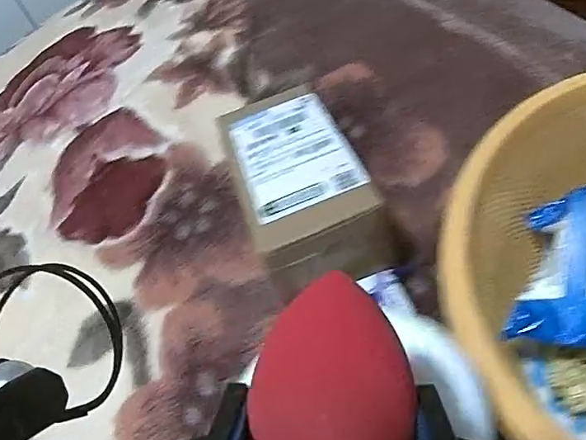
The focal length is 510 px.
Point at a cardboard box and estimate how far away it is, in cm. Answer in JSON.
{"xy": [315, 215], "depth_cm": 32.5}
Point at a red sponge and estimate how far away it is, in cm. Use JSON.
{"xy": [333, 397], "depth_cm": 10.2}
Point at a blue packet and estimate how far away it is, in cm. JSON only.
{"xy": [580, 300], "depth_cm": 22.0}
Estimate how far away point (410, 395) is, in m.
0.106
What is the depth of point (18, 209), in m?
0.573
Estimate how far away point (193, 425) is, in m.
0.335
